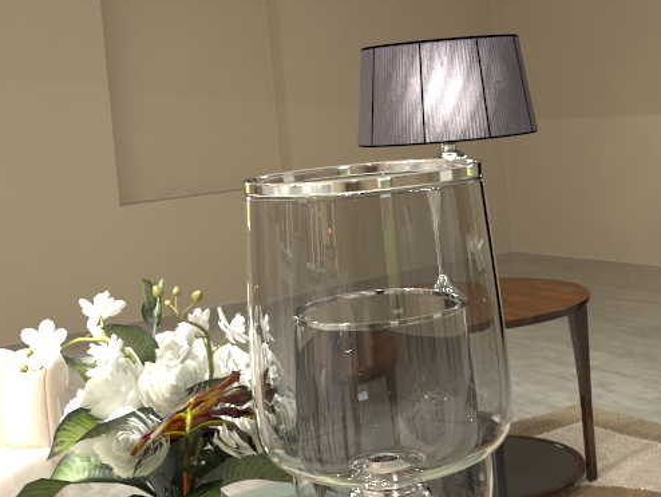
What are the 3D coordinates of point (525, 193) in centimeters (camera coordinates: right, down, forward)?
(121, -34, 735)

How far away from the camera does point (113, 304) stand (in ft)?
6.21

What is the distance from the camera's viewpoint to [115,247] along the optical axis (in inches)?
243

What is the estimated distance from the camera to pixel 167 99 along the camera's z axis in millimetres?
6417

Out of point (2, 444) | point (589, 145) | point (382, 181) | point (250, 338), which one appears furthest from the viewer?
point (589, 145)

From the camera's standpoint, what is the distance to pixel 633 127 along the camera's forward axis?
6.46 metres

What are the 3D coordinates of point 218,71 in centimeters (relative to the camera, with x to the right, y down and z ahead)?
(-62, -98, 656)

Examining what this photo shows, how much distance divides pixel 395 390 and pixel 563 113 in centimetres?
608

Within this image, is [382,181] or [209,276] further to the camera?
[209,276]

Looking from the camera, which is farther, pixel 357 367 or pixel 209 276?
pixel 209 276

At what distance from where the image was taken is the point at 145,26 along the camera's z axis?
249 inches

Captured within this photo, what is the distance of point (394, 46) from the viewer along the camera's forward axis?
9.53 ft

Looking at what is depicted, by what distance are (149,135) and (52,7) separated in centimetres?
87

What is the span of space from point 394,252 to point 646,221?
18.7ft

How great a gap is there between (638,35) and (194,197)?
2560 mm

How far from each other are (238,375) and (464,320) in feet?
1.97

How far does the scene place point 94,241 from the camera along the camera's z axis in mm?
6110

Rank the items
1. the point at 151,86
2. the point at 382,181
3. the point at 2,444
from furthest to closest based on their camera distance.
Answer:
the point at 151,86 > the point at 2,444 > the point at 382,181

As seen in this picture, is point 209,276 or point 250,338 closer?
point 250,338

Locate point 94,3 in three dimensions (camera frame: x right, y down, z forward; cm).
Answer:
(-121, -125, 602)

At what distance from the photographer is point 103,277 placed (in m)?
6.15

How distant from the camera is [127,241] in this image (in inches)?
244

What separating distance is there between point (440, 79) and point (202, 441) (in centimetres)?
133
